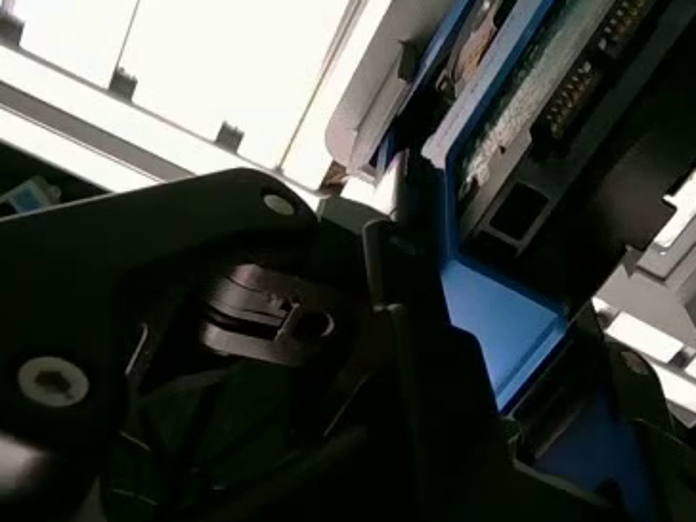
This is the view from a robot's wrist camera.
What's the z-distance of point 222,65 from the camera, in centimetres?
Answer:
roughly 26.3 cm
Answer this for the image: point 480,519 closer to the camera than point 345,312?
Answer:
yes
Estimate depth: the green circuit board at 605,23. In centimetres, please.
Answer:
roughly 10.9 cm
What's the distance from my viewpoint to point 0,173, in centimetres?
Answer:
roughly 122.4 cm
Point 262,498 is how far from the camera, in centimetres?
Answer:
roughly 7.4 cm
